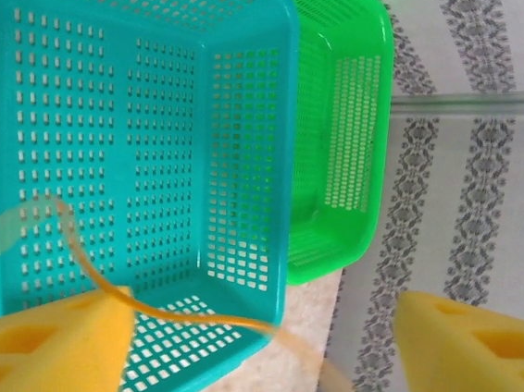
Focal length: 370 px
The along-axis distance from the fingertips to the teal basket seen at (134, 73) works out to 27.8 centimeters.
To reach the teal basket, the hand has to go left.
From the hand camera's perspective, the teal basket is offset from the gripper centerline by 0.7 centimeters up.
